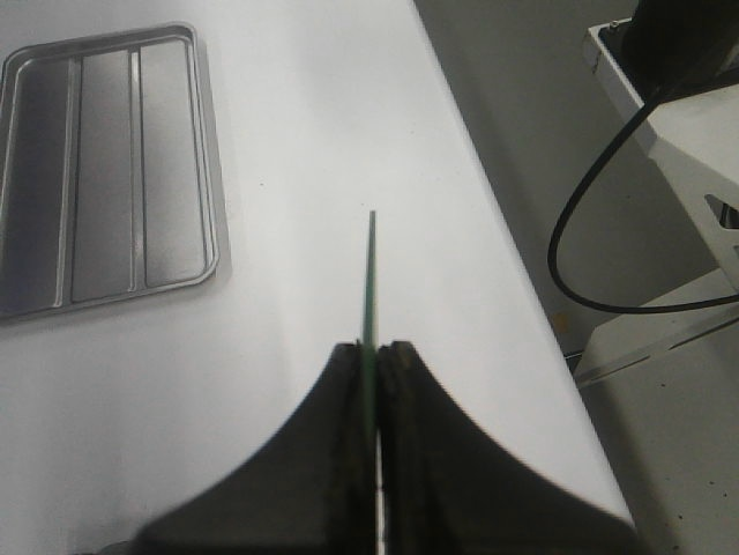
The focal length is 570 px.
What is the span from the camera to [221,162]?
385mm

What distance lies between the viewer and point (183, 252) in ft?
1.15

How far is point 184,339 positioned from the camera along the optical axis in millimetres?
324

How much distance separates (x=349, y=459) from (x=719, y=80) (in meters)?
0.45

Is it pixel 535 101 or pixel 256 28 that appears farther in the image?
pixel 535 101

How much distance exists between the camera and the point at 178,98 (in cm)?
41.0

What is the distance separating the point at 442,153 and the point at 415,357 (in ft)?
0.98

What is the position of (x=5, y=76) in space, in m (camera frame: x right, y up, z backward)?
(-0.262, 0.127, -0.411)

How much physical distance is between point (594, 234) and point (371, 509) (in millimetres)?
1136

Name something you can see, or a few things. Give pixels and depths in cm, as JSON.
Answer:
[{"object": "board", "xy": [370, 279], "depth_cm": 33.7}]

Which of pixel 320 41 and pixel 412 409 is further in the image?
pixel 320 41

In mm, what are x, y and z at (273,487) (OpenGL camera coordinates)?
(-11, -26, -64)

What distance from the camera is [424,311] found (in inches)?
13.08

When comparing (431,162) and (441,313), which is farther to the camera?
(431,162)

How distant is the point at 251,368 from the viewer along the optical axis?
31.6 cm

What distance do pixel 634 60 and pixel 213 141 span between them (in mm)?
304

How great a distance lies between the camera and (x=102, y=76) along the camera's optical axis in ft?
1.38

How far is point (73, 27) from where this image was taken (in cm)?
44.7
